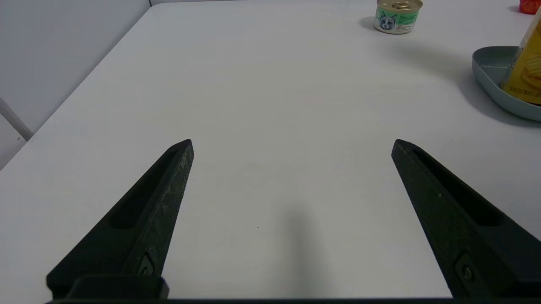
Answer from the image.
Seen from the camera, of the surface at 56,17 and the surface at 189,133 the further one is the surface at 56,17.
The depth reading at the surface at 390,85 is thirty-one centimetres.
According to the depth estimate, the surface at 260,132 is twenty-six centimetres from the camera.
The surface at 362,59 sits thirty-six centimetres from the camera.
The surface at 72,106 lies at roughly thirty centimetres from the camera.
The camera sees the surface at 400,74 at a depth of thirty-three centimetres.
